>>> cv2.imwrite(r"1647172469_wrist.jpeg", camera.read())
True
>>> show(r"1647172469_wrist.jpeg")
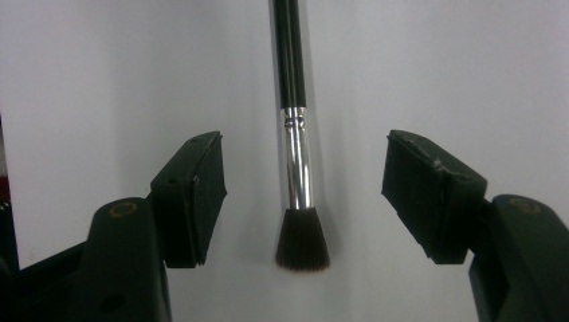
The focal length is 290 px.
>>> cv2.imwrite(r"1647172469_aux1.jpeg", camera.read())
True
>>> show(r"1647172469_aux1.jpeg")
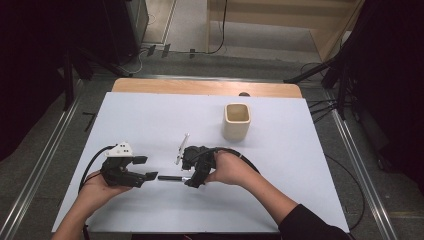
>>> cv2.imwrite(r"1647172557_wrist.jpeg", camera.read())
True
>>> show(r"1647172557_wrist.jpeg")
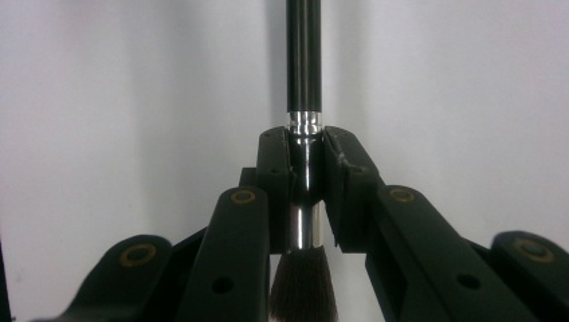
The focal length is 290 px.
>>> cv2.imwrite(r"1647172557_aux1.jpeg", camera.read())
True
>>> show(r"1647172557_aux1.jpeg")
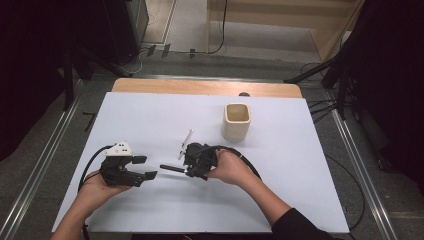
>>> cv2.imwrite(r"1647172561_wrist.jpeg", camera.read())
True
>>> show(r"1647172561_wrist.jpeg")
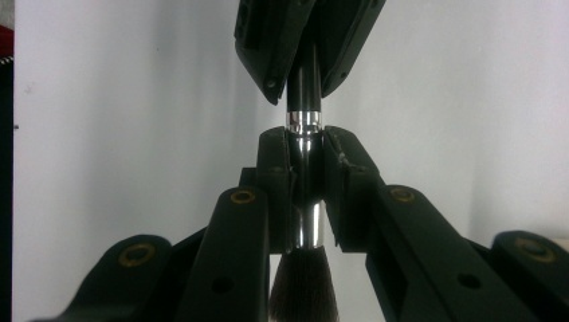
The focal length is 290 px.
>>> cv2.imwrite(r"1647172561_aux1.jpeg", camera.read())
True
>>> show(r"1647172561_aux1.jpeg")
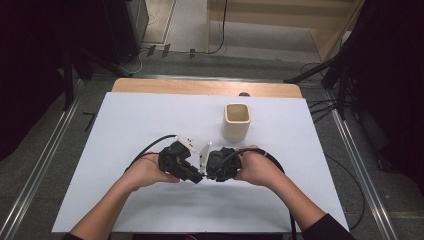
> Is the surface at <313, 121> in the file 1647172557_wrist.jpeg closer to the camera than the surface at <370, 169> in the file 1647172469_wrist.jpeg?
Yes.
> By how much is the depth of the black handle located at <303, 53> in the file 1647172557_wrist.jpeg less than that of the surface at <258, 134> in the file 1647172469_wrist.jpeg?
5.0 centimeters.
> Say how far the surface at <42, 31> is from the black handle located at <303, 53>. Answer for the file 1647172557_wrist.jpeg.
Approximately 14.5 centimeters.
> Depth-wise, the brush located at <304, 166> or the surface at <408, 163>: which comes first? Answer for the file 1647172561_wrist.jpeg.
The brush located at <304, 166>.
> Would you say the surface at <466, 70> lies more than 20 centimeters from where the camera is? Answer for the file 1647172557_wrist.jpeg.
No.
